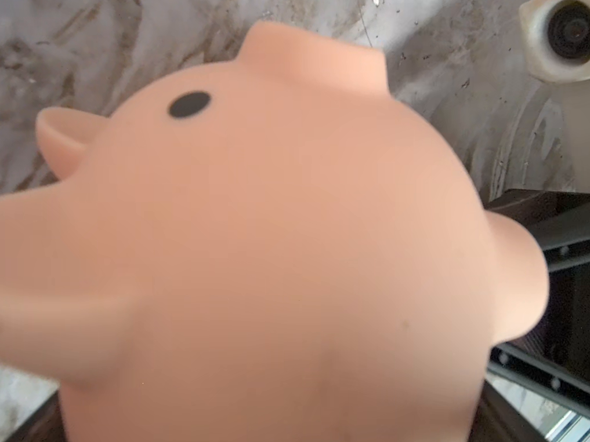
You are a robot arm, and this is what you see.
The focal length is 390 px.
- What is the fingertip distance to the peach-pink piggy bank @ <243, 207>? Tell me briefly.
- Straight-line range from the fingertips to the peach-pink piggy bank @ <243, 207>: 5.9 cm.
